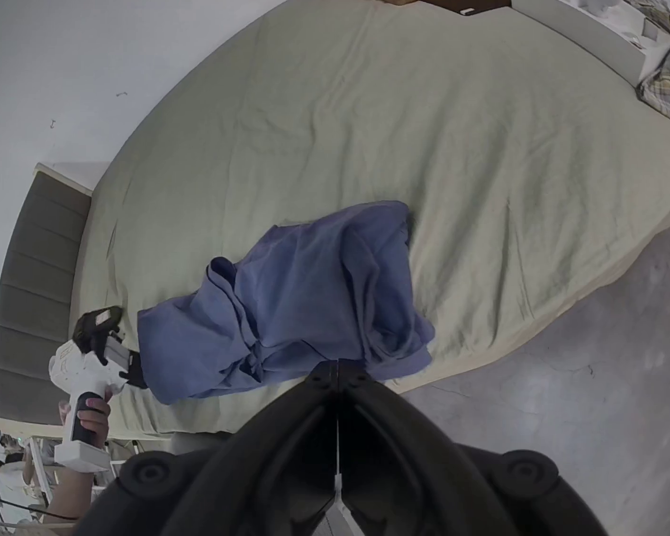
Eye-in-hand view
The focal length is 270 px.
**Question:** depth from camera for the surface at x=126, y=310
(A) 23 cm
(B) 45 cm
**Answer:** (B)

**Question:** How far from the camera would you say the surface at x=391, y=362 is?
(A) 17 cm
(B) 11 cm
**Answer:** (A)

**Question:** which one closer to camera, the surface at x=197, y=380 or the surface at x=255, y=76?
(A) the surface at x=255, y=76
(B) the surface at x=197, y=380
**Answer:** (B)

